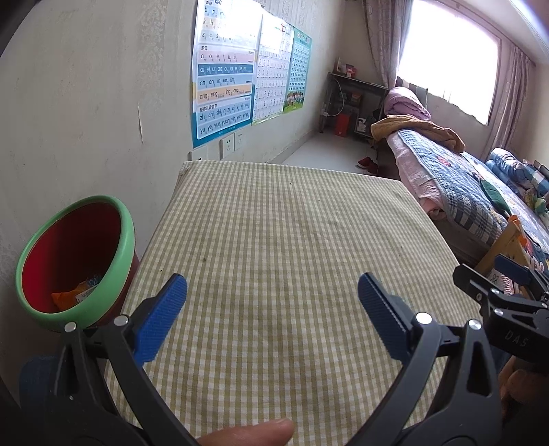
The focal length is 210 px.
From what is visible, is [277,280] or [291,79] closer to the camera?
[277,280]

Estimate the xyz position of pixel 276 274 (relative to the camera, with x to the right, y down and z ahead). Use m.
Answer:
(0.003, 0.073, 0.253)

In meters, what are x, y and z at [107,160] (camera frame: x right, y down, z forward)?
(-0.393, -0.129, 0.374)

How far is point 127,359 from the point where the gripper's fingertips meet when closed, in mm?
100

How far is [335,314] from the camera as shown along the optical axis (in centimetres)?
21.6

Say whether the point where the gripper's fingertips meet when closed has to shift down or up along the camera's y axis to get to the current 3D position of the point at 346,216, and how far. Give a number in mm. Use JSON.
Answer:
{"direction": "up", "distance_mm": 32}

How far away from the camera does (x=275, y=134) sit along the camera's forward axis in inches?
48.93

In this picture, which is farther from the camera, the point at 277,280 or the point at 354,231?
the point at 354,231

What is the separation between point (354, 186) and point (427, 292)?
28.3cm

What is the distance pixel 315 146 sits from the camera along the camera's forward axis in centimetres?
188.8

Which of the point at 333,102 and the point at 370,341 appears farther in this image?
the point at 333,102

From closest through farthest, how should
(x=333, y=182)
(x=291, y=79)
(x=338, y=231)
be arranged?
(x=338, y=231) < (x=333, y=182) < (x=291, y=79)

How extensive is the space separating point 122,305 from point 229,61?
78.4 centimetres

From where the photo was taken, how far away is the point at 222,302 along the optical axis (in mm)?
214

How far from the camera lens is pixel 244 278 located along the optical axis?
0.801 feet

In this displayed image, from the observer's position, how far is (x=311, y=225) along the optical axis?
330 millimetres

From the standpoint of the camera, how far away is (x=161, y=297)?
0.266 feet

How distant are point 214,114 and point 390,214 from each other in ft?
2.13

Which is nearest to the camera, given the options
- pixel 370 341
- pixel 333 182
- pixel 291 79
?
pixel 370 341

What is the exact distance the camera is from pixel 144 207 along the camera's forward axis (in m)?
0.55

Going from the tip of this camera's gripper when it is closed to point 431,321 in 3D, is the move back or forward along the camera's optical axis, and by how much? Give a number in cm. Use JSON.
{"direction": "back", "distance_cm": 7.4}

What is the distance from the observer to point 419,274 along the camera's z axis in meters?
0.27

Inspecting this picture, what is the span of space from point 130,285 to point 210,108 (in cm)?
63.5

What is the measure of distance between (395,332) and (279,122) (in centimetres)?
133.5

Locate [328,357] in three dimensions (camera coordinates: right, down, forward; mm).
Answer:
(57, 146, 174)

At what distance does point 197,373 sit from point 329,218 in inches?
11.81

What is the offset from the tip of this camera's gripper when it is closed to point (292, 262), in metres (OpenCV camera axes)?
(0.025, 0.027, 0.141)
